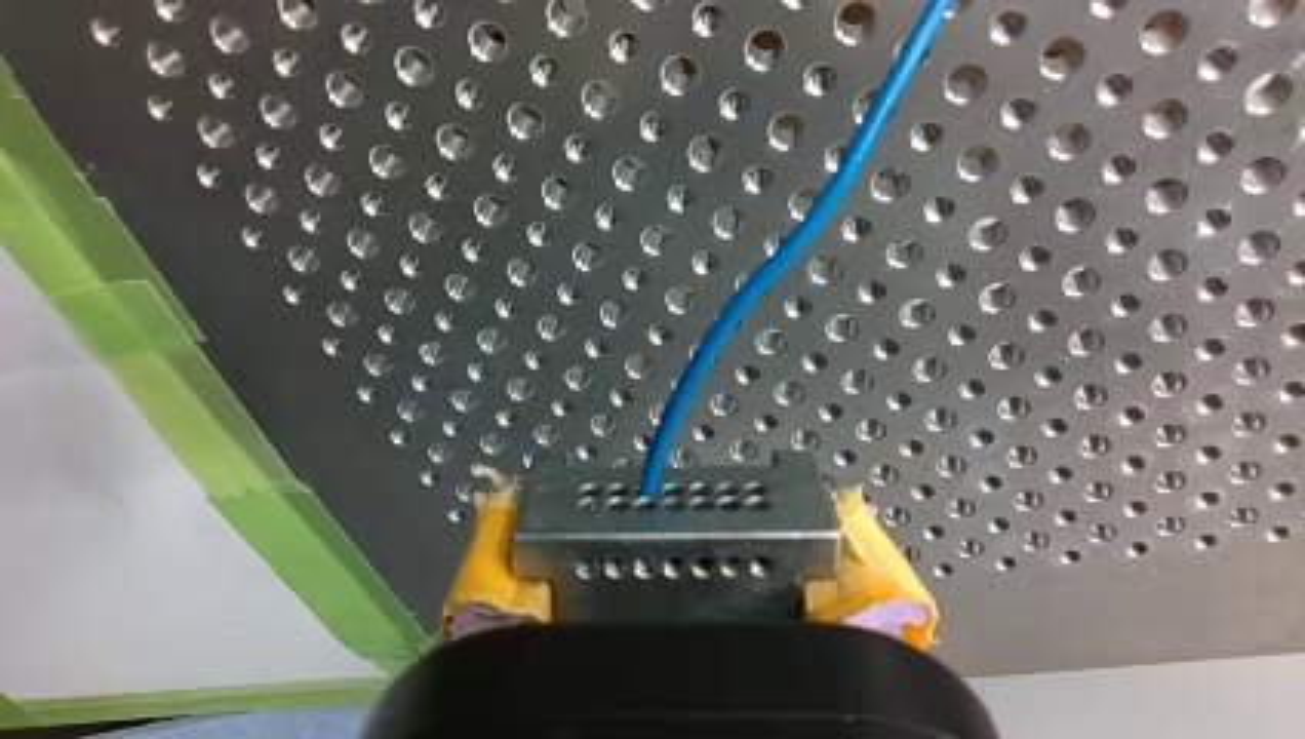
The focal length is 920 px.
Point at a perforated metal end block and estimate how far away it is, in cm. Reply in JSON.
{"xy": [703, 552], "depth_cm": 10.6}
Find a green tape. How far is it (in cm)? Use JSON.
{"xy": [66, 238], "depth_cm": 27.2}
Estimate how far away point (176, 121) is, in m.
0.241
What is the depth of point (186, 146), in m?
0.245
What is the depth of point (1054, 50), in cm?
20.0
